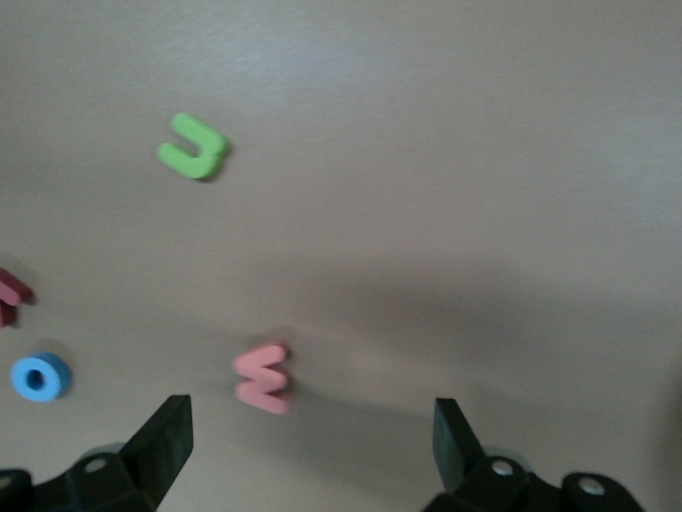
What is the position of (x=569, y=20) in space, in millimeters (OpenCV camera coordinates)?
(92, -96, 166)

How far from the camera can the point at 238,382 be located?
0.682ft

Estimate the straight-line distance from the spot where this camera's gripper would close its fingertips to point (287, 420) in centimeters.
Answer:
5.5

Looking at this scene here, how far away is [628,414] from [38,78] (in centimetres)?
31.7

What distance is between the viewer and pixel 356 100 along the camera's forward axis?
0.178 m

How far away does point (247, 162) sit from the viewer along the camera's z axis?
0.186 metres

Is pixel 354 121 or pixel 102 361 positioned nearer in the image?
pixel 354 121

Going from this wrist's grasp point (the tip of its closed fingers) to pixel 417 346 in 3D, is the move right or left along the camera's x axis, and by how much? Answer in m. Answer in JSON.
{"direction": "right", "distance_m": 0.046}

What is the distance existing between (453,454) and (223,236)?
13.4cm

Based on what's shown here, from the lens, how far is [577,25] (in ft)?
0.545

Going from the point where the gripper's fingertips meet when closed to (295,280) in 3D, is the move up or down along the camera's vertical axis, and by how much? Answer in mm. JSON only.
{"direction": "up", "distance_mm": 49}

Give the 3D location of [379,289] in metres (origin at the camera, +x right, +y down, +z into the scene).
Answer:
(0.017, 0.015, 0.193)

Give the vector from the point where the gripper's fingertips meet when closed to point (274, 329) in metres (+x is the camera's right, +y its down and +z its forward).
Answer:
(-0.023, -0.025, 0.037)

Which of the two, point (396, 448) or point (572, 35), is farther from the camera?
point (396, 448)

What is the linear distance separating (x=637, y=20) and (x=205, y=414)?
0.264 metres

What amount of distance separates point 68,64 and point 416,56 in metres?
0.155

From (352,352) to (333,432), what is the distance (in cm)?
4.5

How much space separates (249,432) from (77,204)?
0.141m

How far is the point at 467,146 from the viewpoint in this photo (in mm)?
178

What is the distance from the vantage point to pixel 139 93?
18.4 centimetres

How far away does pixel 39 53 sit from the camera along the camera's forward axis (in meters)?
0.184

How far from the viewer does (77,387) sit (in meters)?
0.215

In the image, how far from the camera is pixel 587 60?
0.168 meters

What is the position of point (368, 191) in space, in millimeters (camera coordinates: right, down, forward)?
(11, -30, 185)

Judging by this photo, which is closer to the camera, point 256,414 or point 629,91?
point 629,91
